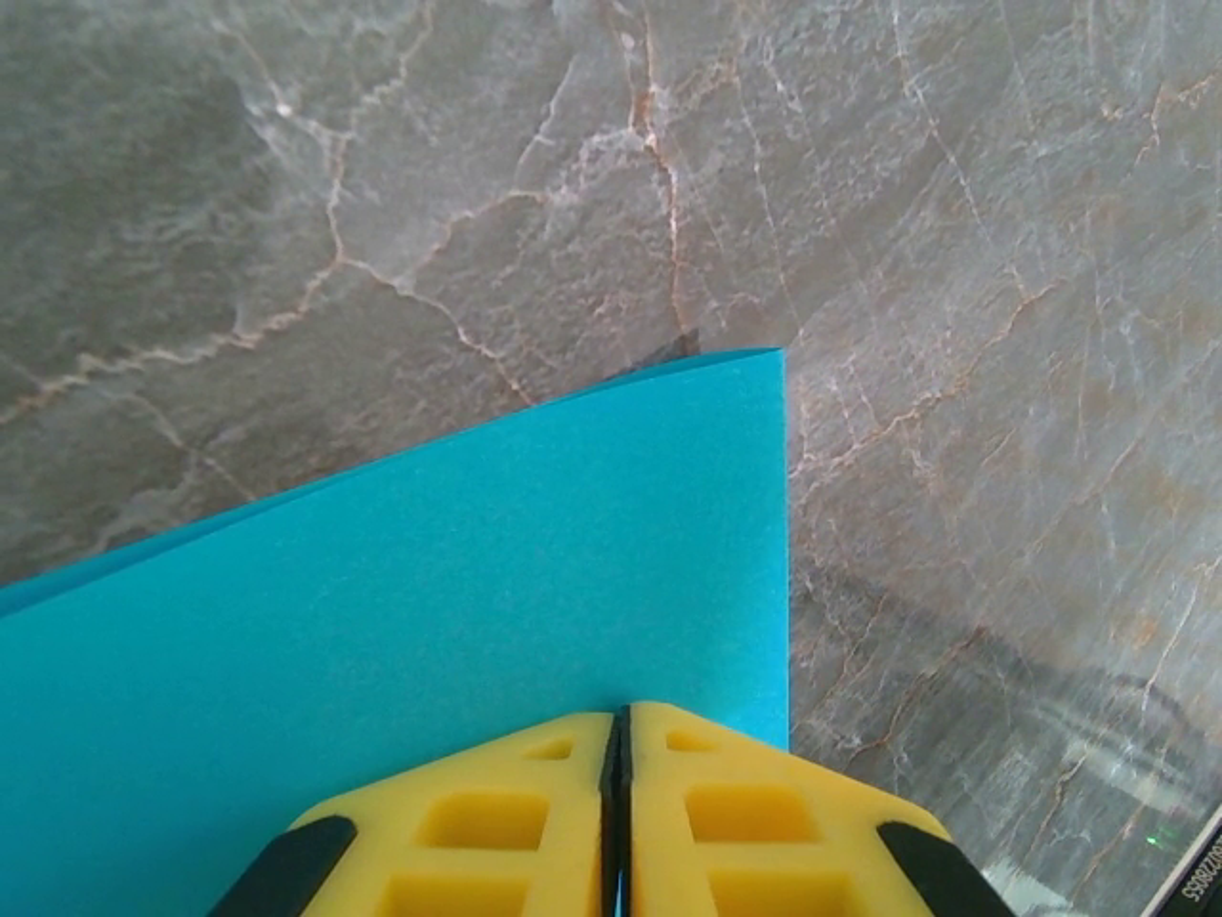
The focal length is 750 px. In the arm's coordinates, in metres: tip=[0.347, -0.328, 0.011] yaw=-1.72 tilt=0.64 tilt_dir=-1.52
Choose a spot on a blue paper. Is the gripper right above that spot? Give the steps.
Blue paper: at (569, 554)
Where the gripper would land: (611, 738)
Gap right in the picture ≈ -0.007 m
Gap up in the picture ≈ 0.029 m
Picture right, in the arm's axes = (cos(yaw), sin(yaw)) = (cos(-1.72), sin(-1.72)) = (-0.149, -0.989)
Picture up, in the arm's axes = (-sin(yaw), cos(yaw)) = (0.989, -0.149)
Move = gap right × picture right + gap up × picture up = -0.007 × (-0.149, -0.989) + 0.029 × (0.989, -0.149) = (0.030, 0.003) m
New position = tip + move = (0.347, -0.328) + (0.030, 0.003) = (0.377, -0.325) m
Length of the move = √(0.030² + 0.003²) = 0.030 m
Lined up (within 0.02 m)? 0.030 ≥ 0.02, so no
